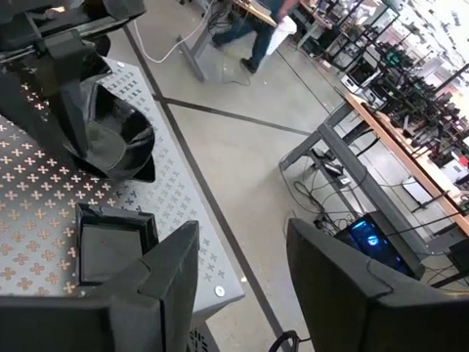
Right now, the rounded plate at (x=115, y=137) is 20.3 centimeters from the gripper tips.
